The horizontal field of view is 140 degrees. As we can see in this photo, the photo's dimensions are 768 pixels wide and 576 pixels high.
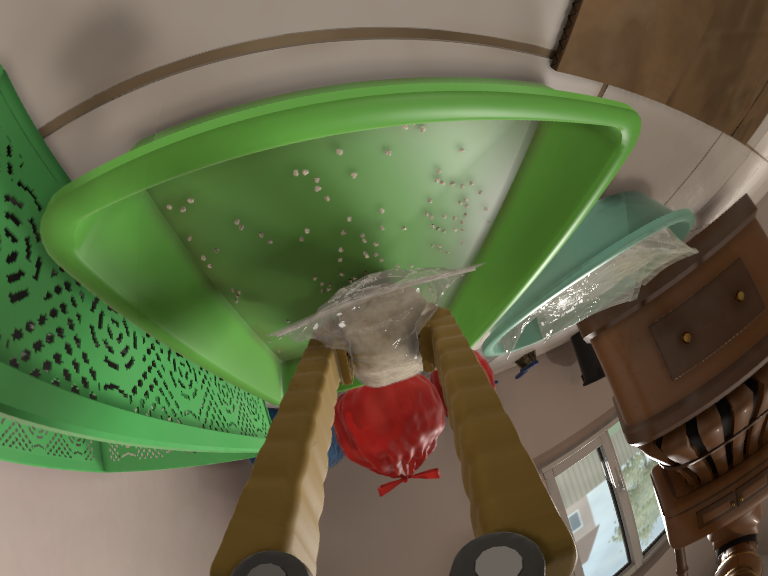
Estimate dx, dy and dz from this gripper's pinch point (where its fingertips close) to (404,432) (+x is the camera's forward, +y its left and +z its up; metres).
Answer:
(0.275, -0.035, -0.213)

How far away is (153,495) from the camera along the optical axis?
350 mm

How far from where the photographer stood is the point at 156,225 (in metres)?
0.11

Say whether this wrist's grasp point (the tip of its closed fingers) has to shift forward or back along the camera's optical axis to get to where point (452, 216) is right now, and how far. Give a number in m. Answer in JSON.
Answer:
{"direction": "back", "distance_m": 0.033}

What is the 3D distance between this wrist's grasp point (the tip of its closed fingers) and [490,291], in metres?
0.10

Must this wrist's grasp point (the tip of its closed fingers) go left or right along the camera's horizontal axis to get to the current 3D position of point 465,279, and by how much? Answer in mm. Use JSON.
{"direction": "right", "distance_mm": 77}

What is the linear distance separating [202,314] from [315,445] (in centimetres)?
10.4

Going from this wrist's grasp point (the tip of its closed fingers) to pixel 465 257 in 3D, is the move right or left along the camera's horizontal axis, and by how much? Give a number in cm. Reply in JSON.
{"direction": "right", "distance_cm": 6.7}

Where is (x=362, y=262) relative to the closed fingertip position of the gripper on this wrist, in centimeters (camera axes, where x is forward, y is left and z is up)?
(-1.8, 1.5, 5.5)

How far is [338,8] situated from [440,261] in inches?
7.71

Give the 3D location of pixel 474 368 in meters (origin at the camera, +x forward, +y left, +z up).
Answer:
(0.130, -0.039, -0.035)

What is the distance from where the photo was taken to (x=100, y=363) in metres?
0.09

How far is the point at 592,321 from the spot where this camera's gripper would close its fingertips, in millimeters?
482

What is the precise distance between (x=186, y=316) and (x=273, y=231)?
0.212 ft

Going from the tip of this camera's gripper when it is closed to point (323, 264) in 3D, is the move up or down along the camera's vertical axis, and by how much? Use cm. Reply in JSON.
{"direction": "up", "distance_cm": 5.3}

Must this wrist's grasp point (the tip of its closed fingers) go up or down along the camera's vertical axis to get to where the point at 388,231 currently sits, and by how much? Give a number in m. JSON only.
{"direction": "up", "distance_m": 0.072}

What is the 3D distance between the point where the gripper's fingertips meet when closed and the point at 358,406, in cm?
35.1

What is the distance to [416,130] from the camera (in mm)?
130

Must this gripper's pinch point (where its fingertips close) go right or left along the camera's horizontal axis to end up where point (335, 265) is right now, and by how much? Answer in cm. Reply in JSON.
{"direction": "left", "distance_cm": 3.2}

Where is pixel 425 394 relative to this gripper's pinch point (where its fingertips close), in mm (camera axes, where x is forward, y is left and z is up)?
(330, -77, -161)
